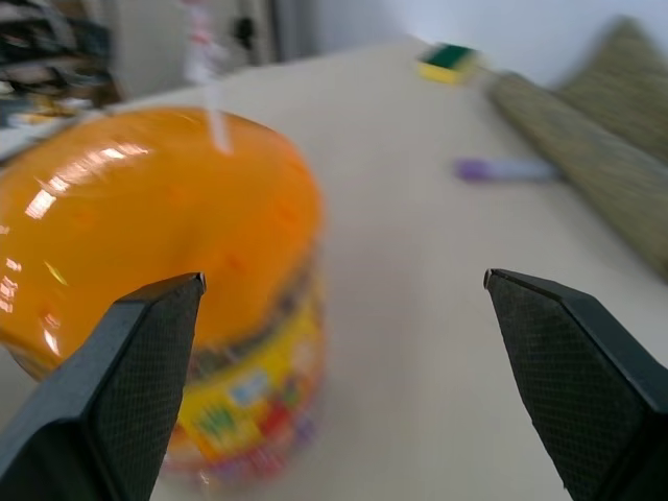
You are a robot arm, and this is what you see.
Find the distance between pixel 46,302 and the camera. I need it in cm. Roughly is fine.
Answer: 12 centimeters.
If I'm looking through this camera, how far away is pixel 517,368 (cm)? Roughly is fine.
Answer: 9 centimeters.
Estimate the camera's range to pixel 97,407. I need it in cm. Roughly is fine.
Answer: 6 centimeters.
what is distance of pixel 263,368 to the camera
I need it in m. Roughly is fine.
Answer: 0.17 meters.
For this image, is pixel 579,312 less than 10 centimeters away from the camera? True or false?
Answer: True.
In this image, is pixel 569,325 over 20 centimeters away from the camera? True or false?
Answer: False.
